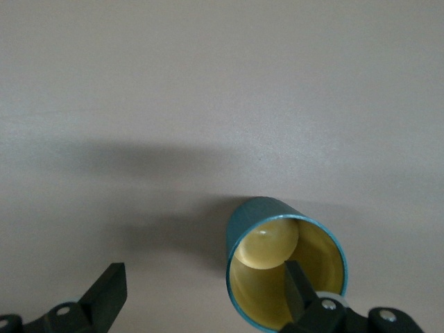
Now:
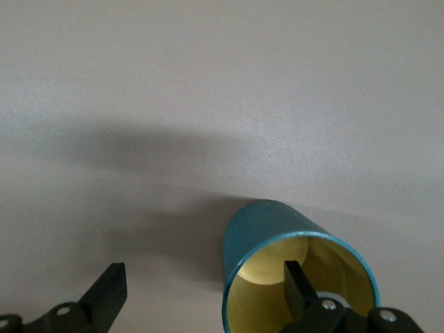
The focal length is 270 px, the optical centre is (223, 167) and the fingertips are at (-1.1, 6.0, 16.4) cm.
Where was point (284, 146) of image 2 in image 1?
[270, 151]
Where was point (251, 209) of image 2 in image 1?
[247, 205]
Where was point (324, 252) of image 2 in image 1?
[309, 236]
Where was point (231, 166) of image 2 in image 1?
[227, 170]
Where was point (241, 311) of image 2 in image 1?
[246, 291]
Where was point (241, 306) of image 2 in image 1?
[246, 287]
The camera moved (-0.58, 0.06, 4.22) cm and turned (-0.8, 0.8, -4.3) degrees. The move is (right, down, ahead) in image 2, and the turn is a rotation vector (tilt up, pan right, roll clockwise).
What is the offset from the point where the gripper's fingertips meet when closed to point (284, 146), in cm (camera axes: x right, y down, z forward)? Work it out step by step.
Match in image 1: (270, 151)
Lens distortion: small, but the point shifts too little to triangulate reliably
Estimated depth ≈ 22.1 cm
Right of the camera = (x - centre x) * depth / focal length = (284 - 223) * 22.1 / 270 = 5.0 cm
Down from the camera = (y - centre y) * depth / focal length = (146 - 167) * 22.1 / 270 = -1.7 cm
Offset = (right, down, depth) - fingertips = (5.0, -1.7, 22.1) - (-1.1, 6.0, 16.4) = (6.1, -7.7, 5.7) cm
Between the fingers? no
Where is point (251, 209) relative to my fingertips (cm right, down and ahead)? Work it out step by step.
Match in image 1: (247, 205)
Lens distortion: small
With the camera's turn undone = (247, 205) rotated by (0.8, -0.8, 4.3) degrees = (240, 203)
Disparity in x = 240 - 251 = -11 px
Pixels from centre = 240 - 223 = 17 px
Depth = (focal length * move right - pixels from centre * move ahead) / disparity = (270 * (-0.58) - 17 * 4.22) / (-11) = (-156.6 - 71.74) / (-11) = -228.34 / (-11) = 20.8 cm
Right of the camera = (x - centre x) * depth / focal length = (251 - 223) * 20.8 / 270 = 2.2 cm
Down from the camera = (y - centre y) * depth / focal length = (209 - 167) * 20.8 / 270 = 3.2 cm
Offset = (right, down, depth) - fingertips = (2.2, 3.2, 20.8) - (-1.1, 6.0, 16.4) = (3.3, -2.8, 4.4) cm
Between the fingers? no
